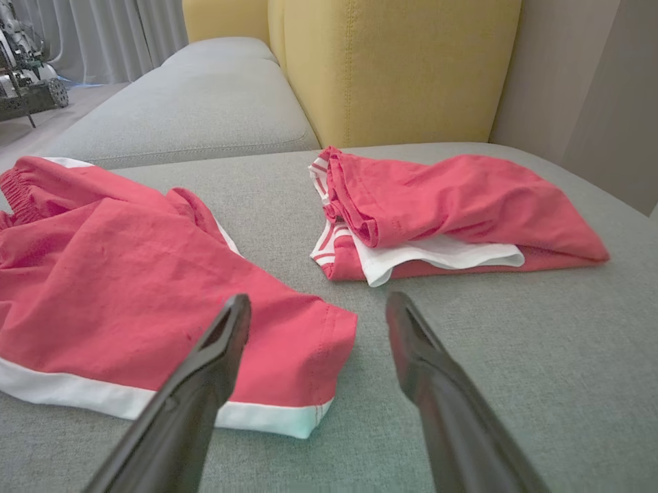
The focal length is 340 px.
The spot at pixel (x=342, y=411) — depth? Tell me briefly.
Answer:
The depth at the spot at pixel (x=342, y=411) is 17.5 centimetres.
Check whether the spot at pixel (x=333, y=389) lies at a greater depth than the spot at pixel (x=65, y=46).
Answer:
no
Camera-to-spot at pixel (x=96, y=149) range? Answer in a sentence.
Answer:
The camera sees the spot at pixel (x=96, y=149) at a depth of 61.2 centimetres.
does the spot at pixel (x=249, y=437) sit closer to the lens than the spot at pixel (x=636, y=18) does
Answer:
yes
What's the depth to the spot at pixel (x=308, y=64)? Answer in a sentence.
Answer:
The image puts the spot at pixel (x=308, y=64) at a depth of 83.2 centimetres.
